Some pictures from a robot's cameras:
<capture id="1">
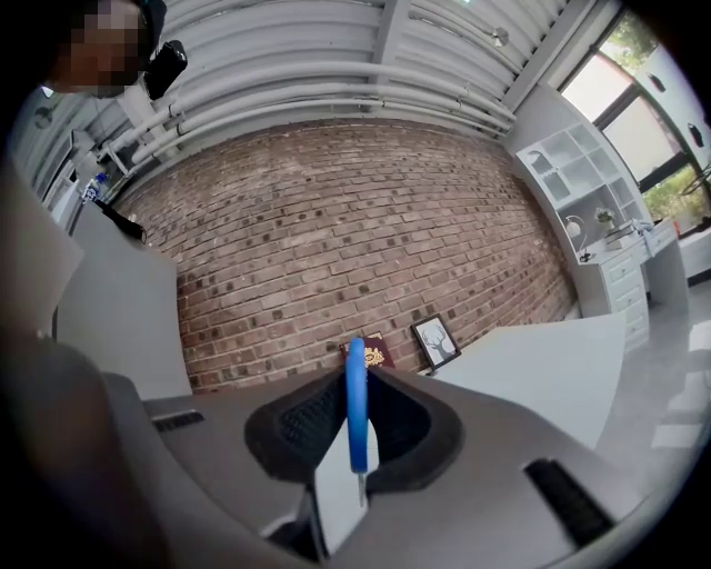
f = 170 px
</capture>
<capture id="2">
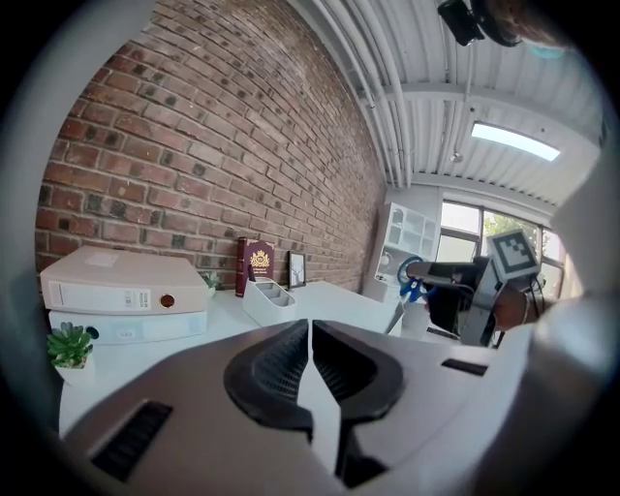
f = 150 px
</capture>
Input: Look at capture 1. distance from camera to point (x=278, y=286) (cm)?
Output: approximately 65.9 cm
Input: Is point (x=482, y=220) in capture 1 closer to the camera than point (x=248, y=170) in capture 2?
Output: nope
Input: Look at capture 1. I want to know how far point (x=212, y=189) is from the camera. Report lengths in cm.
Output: approximately 73.9 cm
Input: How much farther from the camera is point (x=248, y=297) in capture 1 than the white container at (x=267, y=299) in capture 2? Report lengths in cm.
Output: 24.8 cm
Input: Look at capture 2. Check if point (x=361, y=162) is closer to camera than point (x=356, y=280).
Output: yep
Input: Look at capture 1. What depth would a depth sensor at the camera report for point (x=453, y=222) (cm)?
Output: approximately 89.8 cm
